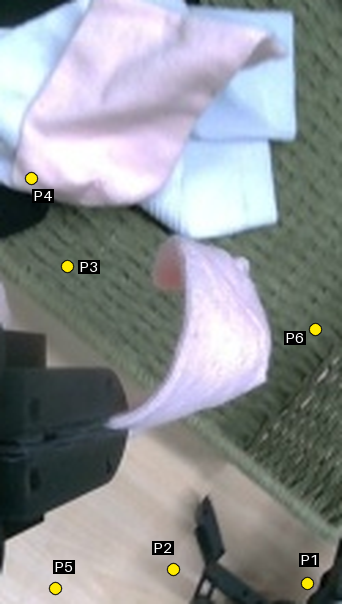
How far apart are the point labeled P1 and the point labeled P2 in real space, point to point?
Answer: My estimate is 0.109 m.
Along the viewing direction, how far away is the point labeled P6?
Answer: Its depth is about 0.404 m.
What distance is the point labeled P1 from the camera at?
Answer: 0.438 m or so.
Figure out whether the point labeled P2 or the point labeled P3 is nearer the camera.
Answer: The point labeled P3, by the look of it.
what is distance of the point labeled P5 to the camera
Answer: Maybe 0.381 m.
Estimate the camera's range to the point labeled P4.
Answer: It's 0.303 m away.
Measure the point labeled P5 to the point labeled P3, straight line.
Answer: I get 0.218 m.
